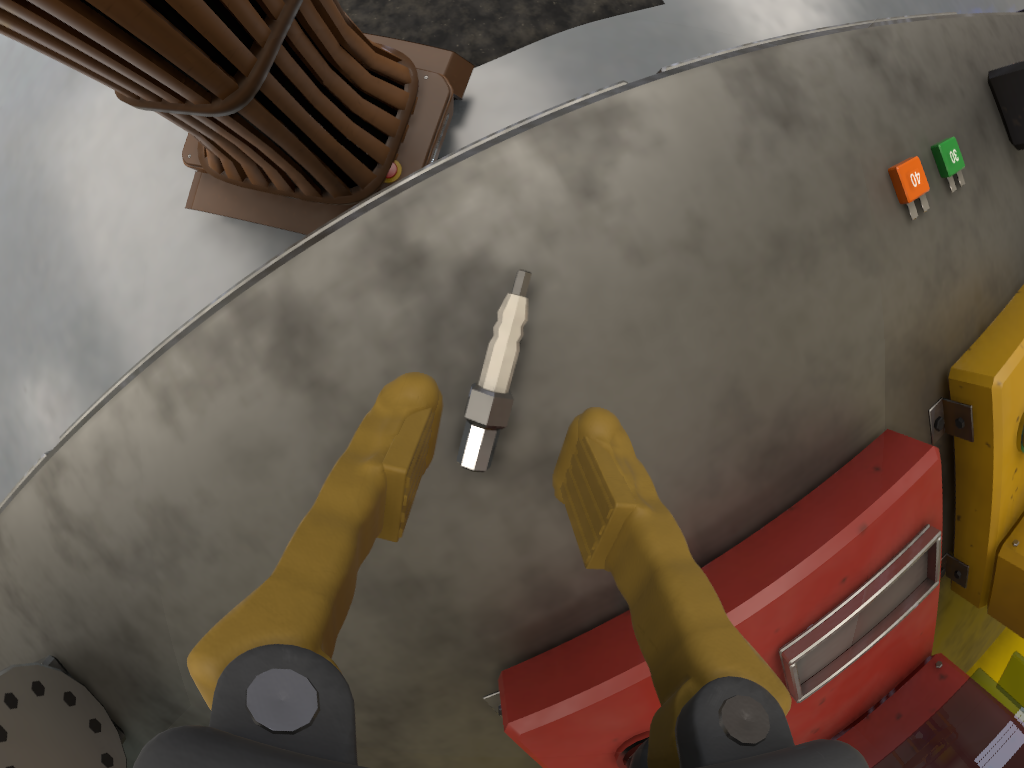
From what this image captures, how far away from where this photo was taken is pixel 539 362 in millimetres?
194

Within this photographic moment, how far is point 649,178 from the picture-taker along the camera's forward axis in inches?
7.24

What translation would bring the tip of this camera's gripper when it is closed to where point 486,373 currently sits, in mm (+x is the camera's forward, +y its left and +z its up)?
(45, 6, 19)

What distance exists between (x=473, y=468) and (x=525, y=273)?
0.254 ft

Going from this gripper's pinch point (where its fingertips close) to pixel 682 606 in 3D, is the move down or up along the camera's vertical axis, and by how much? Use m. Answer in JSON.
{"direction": "down", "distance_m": 0.026}

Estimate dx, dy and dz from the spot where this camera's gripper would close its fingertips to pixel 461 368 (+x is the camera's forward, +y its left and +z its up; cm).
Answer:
(5.6, 1.7, 2.2)

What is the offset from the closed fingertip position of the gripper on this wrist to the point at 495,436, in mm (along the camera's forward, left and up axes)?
(49, 3, -5)

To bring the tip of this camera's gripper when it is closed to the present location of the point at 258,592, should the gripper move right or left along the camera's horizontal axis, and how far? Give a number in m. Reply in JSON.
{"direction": "left", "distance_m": 0.034}

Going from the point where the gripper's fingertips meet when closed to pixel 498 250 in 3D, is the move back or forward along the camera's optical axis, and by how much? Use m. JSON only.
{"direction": "forward", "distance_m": 0.049}

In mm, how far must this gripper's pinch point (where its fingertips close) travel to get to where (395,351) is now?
73

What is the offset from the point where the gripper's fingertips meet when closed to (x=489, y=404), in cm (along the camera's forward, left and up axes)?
(4.2, 0.5, 0.8)

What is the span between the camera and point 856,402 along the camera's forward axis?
21.5 cm

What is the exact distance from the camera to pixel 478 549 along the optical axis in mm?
206

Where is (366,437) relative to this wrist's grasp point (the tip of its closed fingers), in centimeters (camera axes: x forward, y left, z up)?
(-3.2, 2.9, 0.3)

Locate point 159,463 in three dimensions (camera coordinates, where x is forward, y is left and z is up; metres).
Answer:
(0.184, 0.170, -0.038)

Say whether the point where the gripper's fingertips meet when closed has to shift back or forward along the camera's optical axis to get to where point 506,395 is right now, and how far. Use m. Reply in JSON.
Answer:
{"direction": "forward", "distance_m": 0.045}

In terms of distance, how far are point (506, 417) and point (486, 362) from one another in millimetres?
22

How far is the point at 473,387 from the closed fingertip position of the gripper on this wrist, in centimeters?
4.9

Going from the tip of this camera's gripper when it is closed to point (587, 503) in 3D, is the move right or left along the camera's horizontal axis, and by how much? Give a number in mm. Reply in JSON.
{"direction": "right", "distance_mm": 22}
